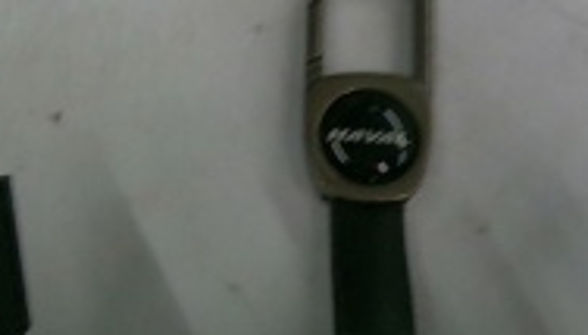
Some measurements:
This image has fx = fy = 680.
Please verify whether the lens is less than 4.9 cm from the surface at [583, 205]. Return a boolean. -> False
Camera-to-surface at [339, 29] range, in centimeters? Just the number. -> 11.7
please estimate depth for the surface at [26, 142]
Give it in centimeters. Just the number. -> 11.3
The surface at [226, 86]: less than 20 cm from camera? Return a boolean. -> True
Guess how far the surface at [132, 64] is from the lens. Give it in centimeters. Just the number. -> 11.6
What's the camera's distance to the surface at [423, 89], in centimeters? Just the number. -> 10.8
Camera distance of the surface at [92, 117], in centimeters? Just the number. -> 11.4
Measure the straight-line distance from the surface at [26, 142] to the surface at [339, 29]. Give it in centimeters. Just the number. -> 5.6
